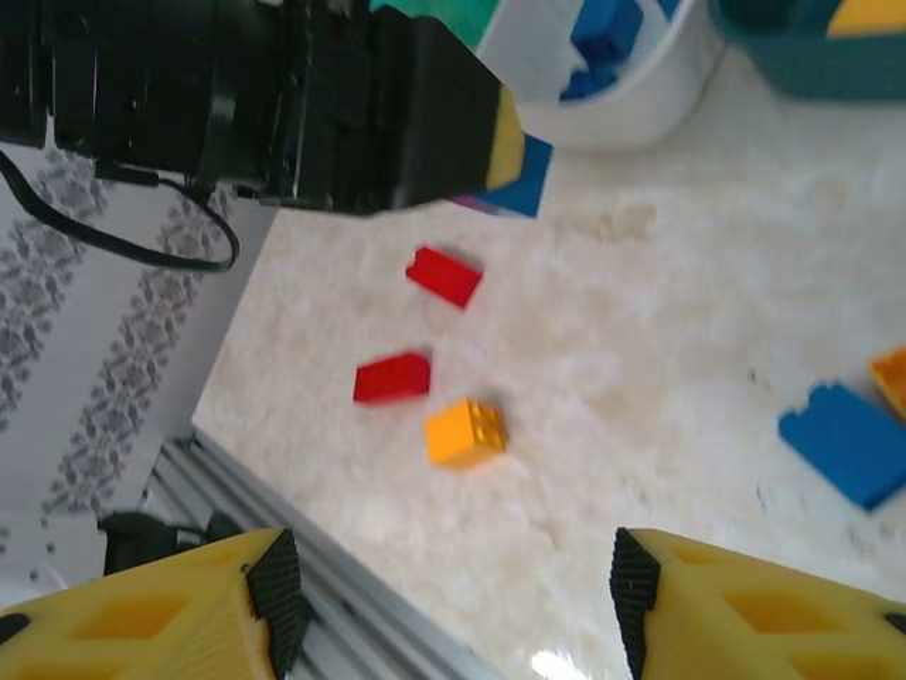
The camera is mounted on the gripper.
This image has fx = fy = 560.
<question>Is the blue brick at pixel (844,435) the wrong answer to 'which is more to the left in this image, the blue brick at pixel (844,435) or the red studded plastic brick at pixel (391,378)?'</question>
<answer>yes</answer>
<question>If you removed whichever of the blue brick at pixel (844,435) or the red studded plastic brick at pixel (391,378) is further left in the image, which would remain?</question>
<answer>the blue brick</answer>
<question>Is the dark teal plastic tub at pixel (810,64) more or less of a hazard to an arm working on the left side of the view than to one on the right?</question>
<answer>less</answer>
